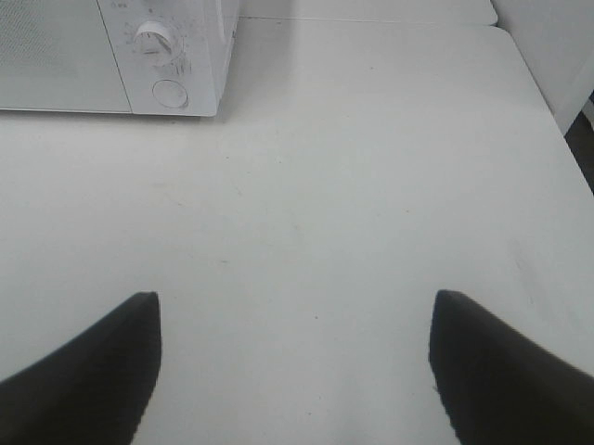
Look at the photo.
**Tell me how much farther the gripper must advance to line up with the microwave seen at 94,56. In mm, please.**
385 mm

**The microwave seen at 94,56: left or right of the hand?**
left

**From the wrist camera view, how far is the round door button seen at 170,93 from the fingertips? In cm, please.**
42.2 cm

